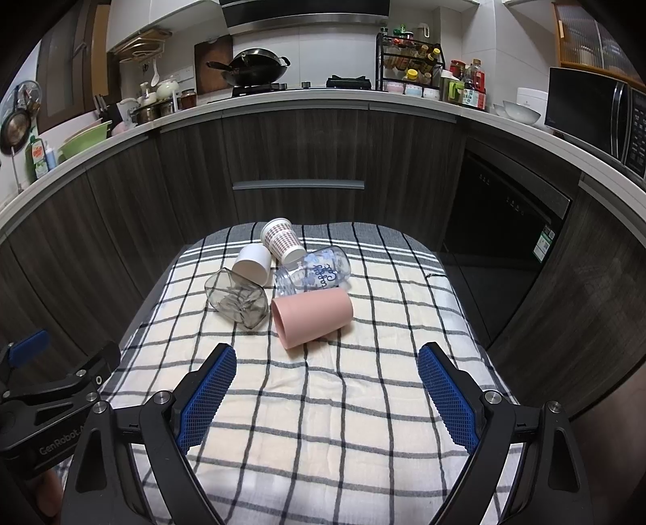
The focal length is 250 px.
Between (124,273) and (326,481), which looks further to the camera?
(124,273)

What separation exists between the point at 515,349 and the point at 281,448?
0.63 m

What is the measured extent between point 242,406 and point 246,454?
6.8 cm

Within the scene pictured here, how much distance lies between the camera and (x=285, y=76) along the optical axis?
112.0 centimetres

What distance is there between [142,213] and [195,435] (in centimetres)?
121.1

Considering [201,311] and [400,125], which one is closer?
[201,311]

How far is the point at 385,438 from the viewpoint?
0.827ft

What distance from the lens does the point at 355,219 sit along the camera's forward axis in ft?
3.69

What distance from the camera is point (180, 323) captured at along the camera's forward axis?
0.38 m

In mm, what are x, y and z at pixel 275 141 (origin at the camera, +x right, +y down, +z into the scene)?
(-210, -568, 904)

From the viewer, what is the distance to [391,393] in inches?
11.79

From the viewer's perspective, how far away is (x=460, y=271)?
925 millimetres

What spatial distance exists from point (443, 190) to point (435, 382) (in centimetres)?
109.5

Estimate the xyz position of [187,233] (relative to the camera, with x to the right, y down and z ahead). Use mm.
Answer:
(-787, -253, 1236)

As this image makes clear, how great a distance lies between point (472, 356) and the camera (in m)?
0.33

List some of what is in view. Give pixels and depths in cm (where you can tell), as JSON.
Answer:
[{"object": "white cup", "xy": [254, 265], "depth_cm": 42.1}, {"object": "clear printed jar", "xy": [315, 273]}, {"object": "patterned paper cup", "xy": [282, 240], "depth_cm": 47.5}, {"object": "smoky square glass", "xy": [238, 301]}, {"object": "pink cup", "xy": [311, 313], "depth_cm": 33.4}]

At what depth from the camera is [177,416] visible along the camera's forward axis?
2.38 inches

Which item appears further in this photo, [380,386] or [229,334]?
[229,334]
